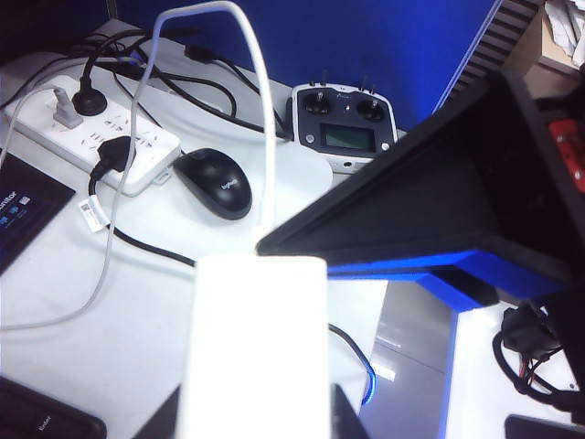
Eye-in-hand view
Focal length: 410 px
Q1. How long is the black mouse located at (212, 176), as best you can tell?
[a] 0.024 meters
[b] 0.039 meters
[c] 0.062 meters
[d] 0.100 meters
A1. d

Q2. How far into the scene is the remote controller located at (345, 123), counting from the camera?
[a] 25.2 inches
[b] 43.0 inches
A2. a

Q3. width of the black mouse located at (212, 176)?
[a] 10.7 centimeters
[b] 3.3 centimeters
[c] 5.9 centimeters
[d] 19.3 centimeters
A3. c

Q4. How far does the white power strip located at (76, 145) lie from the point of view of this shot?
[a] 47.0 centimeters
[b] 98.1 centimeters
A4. a

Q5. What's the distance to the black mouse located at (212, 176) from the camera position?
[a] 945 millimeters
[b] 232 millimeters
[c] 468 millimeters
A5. c

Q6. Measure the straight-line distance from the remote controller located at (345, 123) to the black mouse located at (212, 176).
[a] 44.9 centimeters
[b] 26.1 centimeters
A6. b

